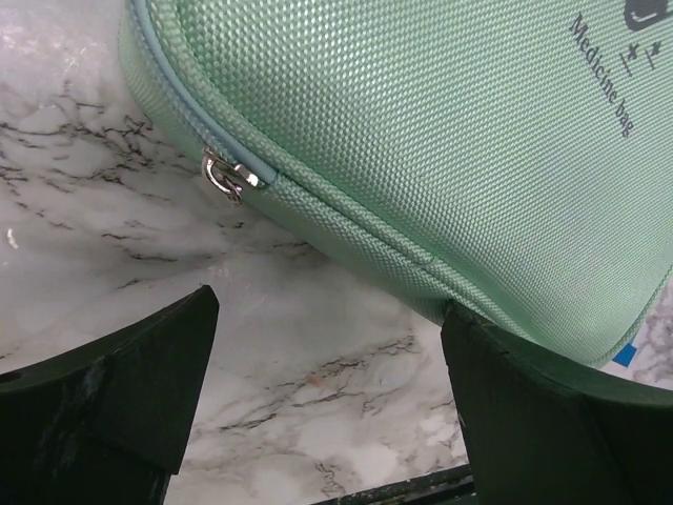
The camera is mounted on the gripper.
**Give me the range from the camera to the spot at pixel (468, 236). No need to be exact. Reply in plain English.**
The camera is separated from the spot at pixel (468, 236) by 13 centimeters.

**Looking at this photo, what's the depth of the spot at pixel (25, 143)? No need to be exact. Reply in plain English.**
The z-distance from the camera to the spot at pixel (25, 143) is 14 centimeters.

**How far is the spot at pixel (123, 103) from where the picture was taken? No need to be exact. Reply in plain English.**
Along the camera's viewing axis, the spot at pixel (123, 103) is 15 centimeters out.

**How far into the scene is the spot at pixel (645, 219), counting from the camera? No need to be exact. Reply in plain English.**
The spot at pixel (645, 219) has a depth from the camera of 18 centimeters.

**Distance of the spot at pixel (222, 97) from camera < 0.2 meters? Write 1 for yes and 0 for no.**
1

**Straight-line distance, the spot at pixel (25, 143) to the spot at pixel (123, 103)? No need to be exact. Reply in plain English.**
Taking depth into account, the spot at pixel (25, 143) and the spot at pixel (123, 103) are 4 centimeters apart.

